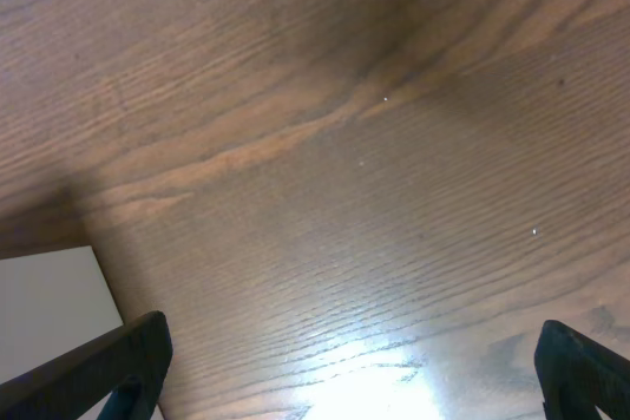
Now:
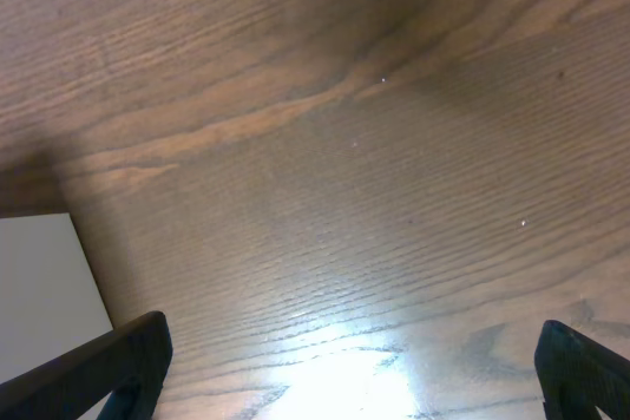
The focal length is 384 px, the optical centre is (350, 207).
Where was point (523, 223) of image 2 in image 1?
[534, 231]
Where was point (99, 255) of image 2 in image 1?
[121, 285]
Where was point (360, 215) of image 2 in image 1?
[371, 232]
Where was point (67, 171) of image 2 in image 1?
[88, 206]
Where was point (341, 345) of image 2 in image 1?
[360, 362]
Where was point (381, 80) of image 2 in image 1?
[384, 99]
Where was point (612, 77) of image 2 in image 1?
[614, 80]
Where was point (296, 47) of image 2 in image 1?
[299, 73]
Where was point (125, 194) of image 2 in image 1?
[143, 224]
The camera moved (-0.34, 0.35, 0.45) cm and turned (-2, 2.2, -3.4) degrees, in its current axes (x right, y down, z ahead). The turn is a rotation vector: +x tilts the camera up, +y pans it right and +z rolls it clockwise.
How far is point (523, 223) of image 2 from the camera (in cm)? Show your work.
Same point in image 1: (534, 231)
Lens distortion: small
Corrected for the turn = (534, 231) rotated by (2, -2.2, 3.4) degrees = (515, 227)
Parallax in x = 515 - 523 = -8 px, too small to triangulate
Estimated depth ≈ 26.1 cm
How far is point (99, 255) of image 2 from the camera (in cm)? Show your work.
Same point in image 1: (121, 285)
Lens distortion: small
Corrected for the turn = (121, 285) rotated by (2, -2.2, 3.4) degrees = (98, 258)
Parallax in y = 258 - 255 = 3 px, too small to triangulate
Estimated depth ≈ 29.6 cm
